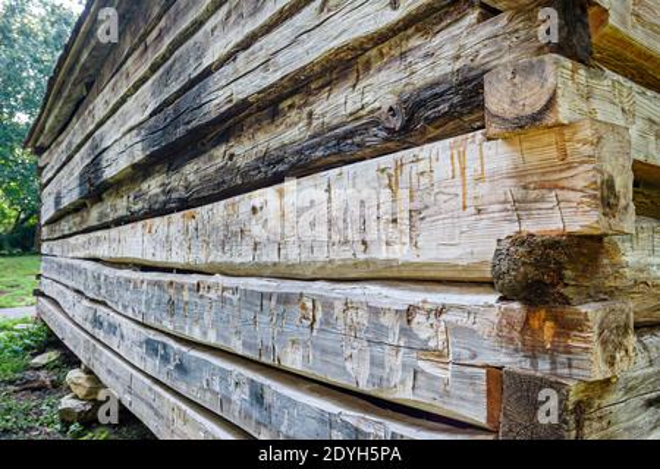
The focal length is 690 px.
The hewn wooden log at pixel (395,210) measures 0.40 metres across.
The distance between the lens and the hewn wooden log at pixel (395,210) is 2.34 metres.
